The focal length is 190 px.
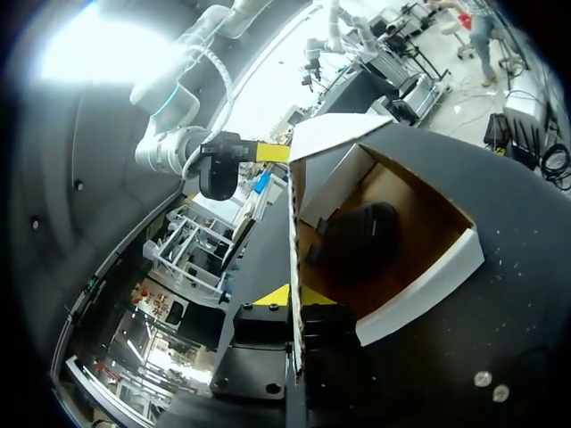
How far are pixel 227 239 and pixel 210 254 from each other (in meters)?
0.573

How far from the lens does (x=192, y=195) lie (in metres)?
4.321

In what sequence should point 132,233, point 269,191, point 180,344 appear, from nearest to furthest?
point 269,191, point 180,344, point 132,233

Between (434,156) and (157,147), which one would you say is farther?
(157,147)

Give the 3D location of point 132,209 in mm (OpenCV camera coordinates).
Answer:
(-3043, -216, 2574)

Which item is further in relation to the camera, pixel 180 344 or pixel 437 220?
pixel 180 344

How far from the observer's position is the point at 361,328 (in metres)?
0.101

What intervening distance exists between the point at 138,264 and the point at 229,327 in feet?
10.645

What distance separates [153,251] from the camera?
2395 millimetres

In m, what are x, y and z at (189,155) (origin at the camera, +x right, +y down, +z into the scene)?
(-0.177, -0.110, 0.271)

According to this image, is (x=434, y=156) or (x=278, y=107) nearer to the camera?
(x=434, y=156)

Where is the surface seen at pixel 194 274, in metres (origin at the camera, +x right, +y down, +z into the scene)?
(-1.612, 0.878, 2.682)

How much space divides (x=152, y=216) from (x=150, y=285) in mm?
1546

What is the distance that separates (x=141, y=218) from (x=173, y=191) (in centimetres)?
135.9

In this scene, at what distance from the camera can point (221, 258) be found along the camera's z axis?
3.175 metres

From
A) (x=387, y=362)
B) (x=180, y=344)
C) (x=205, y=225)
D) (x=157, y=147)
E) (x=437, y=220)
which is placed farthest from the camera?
(x=205, y=225)

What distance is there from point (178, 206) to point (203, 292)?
2.352 m

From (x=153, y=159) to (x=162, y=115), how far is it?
0.097 meters

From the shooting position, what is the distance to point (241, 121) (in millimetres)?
4063

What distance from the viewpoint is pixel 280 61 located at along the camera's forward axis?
2.952m

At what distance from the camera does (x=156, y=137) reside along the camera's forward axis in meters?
0.288

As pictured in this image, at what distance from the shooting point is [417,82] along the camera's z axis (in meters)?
0.977

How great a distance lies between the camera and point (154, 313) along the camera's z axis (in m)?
2.139
